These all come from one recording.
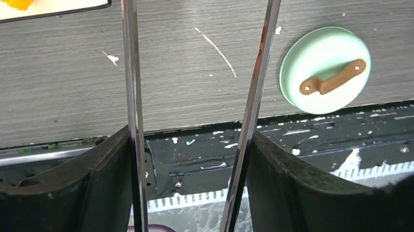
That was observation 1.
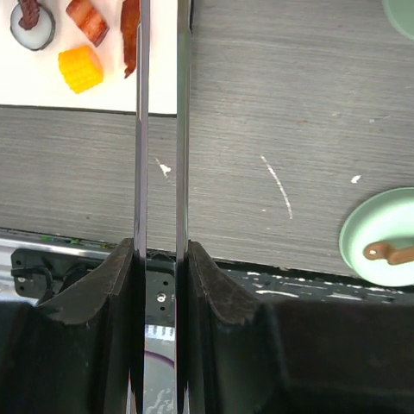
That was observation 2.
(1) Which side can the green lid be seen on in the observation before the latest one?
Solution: Right.
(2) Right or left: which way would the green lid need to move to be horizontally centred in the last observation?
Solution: Left.
